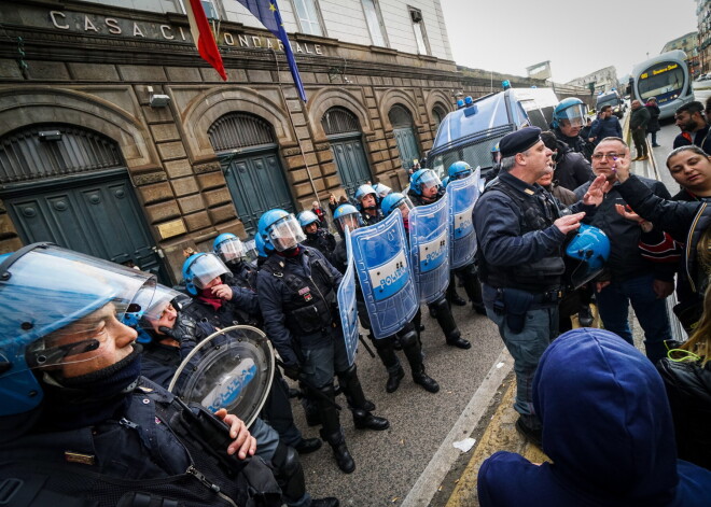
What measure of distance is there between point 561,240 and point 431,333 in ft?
8.60

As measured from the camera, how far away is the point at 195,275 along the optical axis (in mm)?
2908

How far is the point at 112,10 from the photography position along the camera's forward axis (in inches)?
255

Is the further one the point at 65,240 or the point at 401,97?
the point at 401,97

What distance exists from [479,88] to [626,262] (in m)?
22.5

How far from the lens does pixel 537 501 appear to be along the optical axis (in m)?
0.85

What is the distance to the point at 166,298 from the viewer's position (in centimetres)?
185

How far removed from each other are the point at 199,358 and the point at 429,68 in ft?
59.9

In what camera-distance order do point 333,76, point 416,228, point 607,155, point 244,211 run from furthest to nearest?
1. point 333,76
2. point 244,211
3. point 416,228
4. point 607,155

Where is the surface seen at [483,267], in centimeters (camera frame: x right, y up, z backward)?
(94, -10, -237)

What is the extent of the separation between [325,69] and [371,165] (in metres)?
3.69

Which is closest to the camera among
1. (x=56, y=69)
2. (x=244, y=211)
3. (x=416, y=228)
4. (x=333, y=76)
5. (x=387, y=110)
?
(x=416, y=228)

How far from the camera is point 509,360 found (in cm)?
319

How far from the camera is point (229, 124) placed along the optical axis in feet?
28.2

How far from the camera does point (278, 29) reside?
7.45 meters

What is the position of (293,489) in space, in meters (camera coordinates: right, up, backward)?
(-0.39, -1.48, -2.01)

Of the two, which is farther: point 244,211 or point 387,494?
point 244,211

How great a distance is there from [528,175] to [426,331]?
2.76 meters

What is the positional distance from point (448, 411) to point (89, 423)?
257cm

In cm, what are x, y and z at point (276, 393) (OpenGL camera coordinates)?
(-61, -108, -247)

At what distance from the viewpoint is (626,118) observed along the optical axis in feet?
56.5

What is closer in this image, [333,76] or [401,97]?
[333,76]

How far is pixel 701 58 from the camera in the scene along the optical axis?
55281mm
